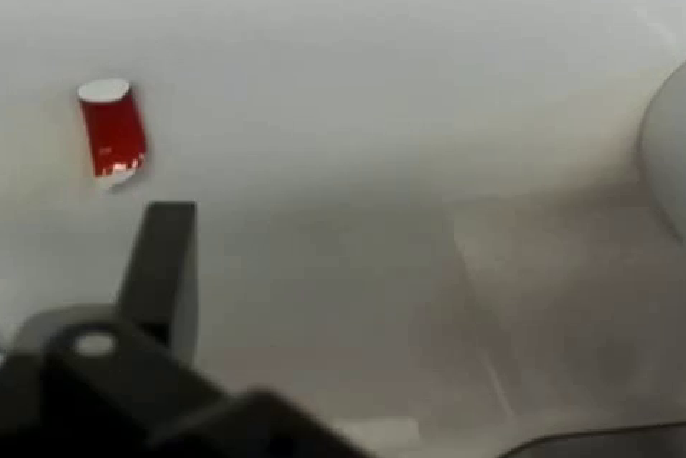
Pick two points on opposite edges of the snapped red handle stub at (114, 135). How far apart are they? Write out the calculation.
Actual size ≈ 3.2 cm
Edges: (104, 80), (124, 181)
Size in pixels = √((124 − 104)² + (181 − 80)²) = 103 px
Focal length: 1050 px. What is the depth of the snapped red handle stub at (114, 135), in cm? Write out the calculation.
Distance = focal length × actual size / size in pixels = 1050 × 3.2 / 103 = 32.6 cm
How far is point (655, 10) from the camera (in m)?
0.33
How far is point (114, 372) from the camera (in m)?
0.11
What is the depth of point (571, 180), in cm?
36.1
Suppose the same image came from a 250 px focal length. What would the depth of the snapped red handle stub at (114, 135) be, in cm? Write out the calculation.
Distance = focal length × actual size / size in pixels = 250 × 3.2 / 103 = 7.8 cm
